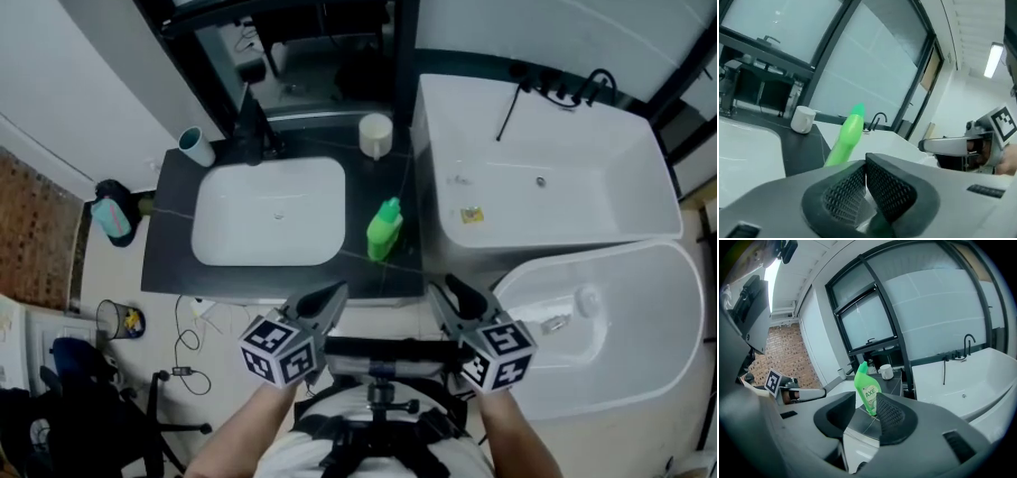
<question>Could you estimate how far the spot at (830, 69) is from the camera? Report lengths in m.</question>
<answer>0.94 m</answer>
<question>Of the bottle at (845, 143) and the spot at (968, 105), which one is farther from the camera?</question>
<answer>The spot at (968, 105)</answer>
<question>Any idea how far the spot at (894, 123) is from the bottle at (845, 143)? Report lengths in m.</question>
<answer>1.93 m</answer>
